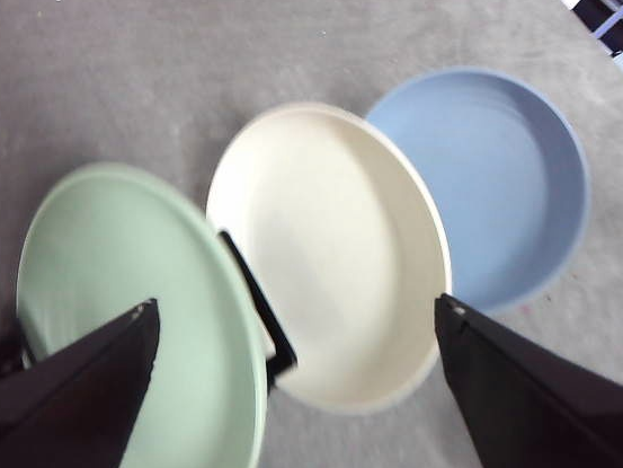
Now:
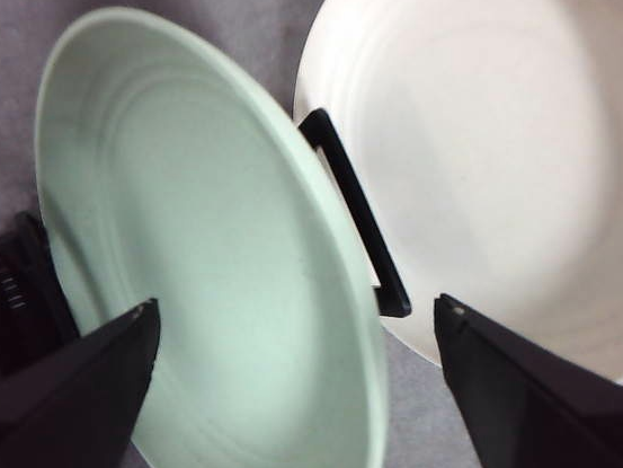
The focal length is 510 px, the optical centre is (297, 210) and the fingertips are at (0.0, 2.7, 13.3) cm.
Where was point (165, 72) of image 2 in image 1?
[125, 206]
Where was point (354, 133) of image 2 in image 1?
[249, 248]
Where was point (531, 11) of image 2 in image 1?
[339, 162]
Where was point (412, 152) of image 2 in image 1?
[289, 254]
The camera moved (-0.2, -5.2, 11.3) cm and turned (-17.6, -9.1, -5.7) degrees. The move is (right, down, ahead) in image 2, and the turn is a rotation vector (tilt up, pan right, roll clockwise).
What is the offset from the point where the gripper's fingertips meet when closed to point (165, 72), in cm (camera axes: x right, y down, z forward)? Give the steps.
Same point in image 1: (125, 206)
Lens distortion: small
Without the rotation = (125, 206) rotated by (17.6, 9.1, 5.7) degrees = (214, 33)
Shift in x = 214 − 165 = 49 px
Pixels from centre = 214 − 297 = -83 px
Depth = (focal length × move right − pixels from centre × move ahead) ÷ shift = (510 × (-0.2) − (-83) × 11.3) ÷ 49 = (-102 − (-937.9)) ÷ 49 = 835.9 ÷ 49 = 17.1 cm
Right of the camera = (x − centre x) × depth ÷ focal length = (165 − 297) × 17.1 ÷ 510 = -4.4 cm
Down from the camera = (y − centre y) × depth ÷ focal length = (72 − 210) × 17.1 ÷ 510 = -4.6 cm
From the fingertips = (right, down, depth) − fingertips = (-4.4, -4.6, 17.1) − (0.0, 2.7, 13.3) = (-4.4, -7.3, 3.8) cm
Between the fingers? no
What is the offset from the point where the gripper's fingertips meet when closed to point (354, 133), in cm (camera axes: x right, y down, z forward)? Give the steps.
Same point in image 1: (249, 248)
Lens distortion: small
Without the rotation = (249, 248) rotated by (17.6, 9.1, 5.7) degrees = (335, 88)
Shift in y = 88 − 133 = -45 px
Pixels from centre = 88 − 210 = -122 px
Depth = (focal length × move down − pixels from centre × move ahead) ÷ shift = (510 × (-5.2) − (-122) × 11.3) ÷ (-45) = (-2652 − (-1378.6)) ÷ (-45) = -1273.4 ÷ (-45) = 28.3 cm
Right of the camera = (x − centre x) × depth ÷ focal length = (354 − 297) × 28.3 ÷ 510 = 3.2 cm
Down from the camera = (y − centre y) × depth ÷ focal length = (133 − 210) × 28.3 ÷ 510 = -4.3 cm
From the fingertips = (right, down, depth) − fingertips = (3.2, -4.3, 28.3) − (0.0, 2.7, 13.3) = (3.2, -7.0, 15.0) cm
Between the fingers? no
